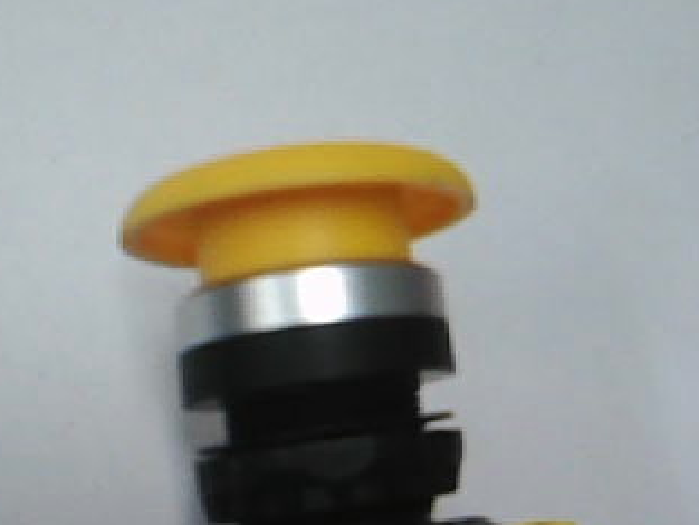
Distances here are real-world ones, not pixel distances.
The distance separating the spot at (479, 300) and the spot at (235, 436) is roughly 5.8 cm.
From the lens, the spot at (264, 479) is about 9.5 cm away.
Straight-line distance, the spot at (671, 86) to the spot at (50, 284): 9.2 cm.
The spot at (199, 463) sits 10.0 cm from the camera.
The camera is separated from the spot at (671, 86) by 16.1 cm.
